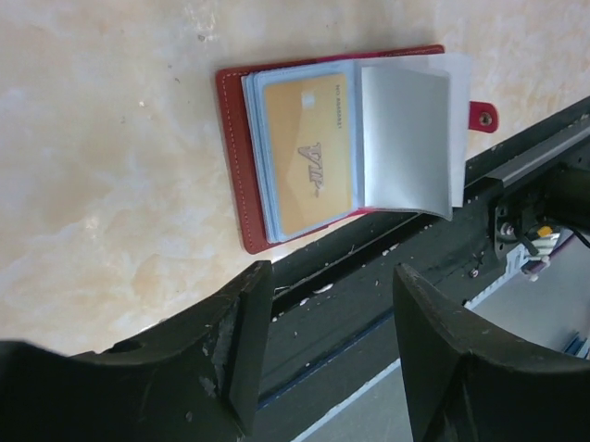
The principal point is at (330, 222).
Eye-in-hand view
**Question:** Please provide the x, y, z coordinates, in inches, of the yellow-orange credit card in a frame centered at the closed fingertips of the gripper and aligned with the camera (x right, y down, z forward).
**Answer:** (-0.5, -3.3, 2.7)

